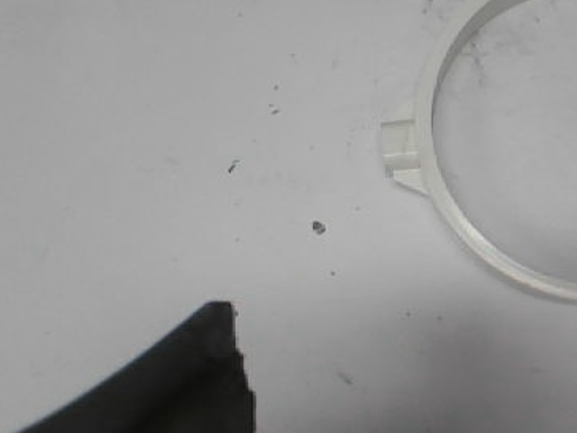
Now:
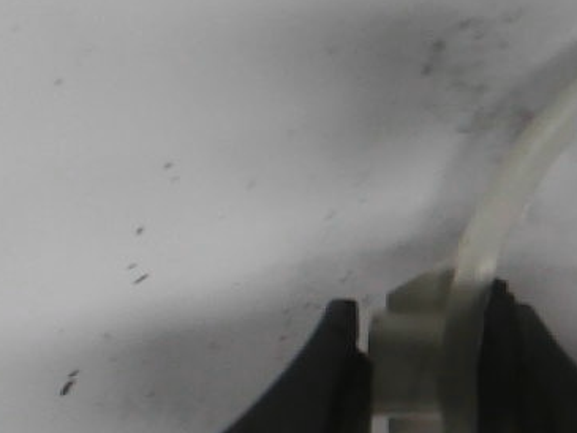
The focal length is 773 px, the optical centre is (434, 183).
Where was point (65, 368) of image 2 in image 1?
[231, 159]
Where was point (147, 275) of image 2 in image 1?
[279, 110]
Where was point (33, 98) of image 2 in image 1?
[228, 24]
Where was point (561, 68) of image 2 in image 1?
[491, 10]
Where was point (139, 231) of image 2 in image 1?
[276, 88]
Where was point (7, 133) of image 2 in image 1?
[213, 41]
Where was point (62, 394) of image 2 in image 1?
[228, 172]
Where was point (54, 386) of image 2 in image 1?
[224, 168]
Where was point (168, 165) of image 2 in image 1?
[292, 56]
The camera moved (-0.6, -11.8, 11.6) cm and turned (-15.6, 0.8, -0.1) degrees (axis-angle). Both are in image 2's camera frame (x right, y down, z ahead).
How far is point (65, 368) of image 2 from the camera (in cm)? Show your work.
Match in image 1: (231, 159)
Lens distortion: small
Without the rotation = (231, 159) rotated by (15.6, -0.8, 0.1) degrees = (210, -60)
Disparity in y = -60 − 368 = -428 px
Pixels from centre = -60 − 183 = -243 px
Depth = (focal length × move down − pixels from centre × move ahead) ÷ disparity = (773 × (-11.8) − (-243) × 11.6) ÷ (-428) = (-9121.4 − (-2818.8)) ÷ (-428) = -6302.6 ÷ (-428) = 14.7 cm
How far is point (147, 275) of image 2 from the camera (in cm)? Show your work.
Match in image 1: (279, 110)
Lens distortion: small
Without the rotation = (279, 110) rotated by (15.6, -0.8, 0.1) degrees = (257, -115)
Disparity in y = -115 − 275 = -390 px
Pixels from centre = -115 − 183 = -298 px
Depth = (focal length × move down − pixels from centre × move ahead) ÷ disparity = (773 × (-11.8) − (-298) × 11.6) ÷ (-390) = (-9121.4 − (-3456.8)) ÷ (-390) = -5664.6 ÷ (-390) = 14.5 cm
